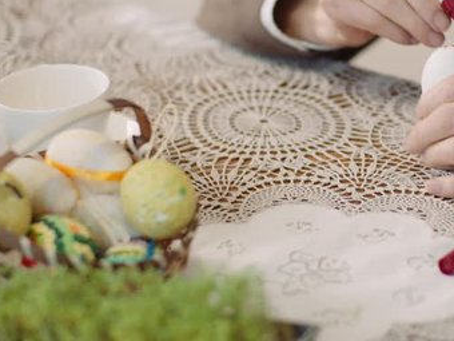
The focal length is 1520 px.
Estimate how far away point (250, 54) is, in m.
1.473
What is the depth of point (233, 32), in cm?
147.2
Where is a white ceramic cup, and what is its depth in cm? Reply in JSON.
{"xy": [47, 98], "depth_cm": 124.4}
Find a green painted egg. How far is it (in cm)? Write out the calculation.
Position in the image: (158, 198)
Edges: (136, 162), (178, 233)
Size in pixels = √((178 − 136)² + (233 − 162)²) = 82 px
True size ≈ 5.7 cm
Depth = focal length × true size / size in pixels = 1520 × 5.7 / 82 = 105.7 cm
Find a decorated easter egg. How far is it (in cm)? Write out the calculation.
Position in the image: (88, 159)
Edges: (50, 142), (122, 175)
Size in pixels = √((122 − 50)² + (175 − 142)²) = 79 px
True size ≈ 5.7 cm
Depth = focal length × true size / size in pixels = 1520 × 5.7 / 79 = 109.7 cm
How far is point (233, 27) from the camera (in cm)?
147.1
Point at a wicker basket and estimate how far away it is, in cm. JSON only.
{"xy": [22, 249], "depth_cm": 102.3}
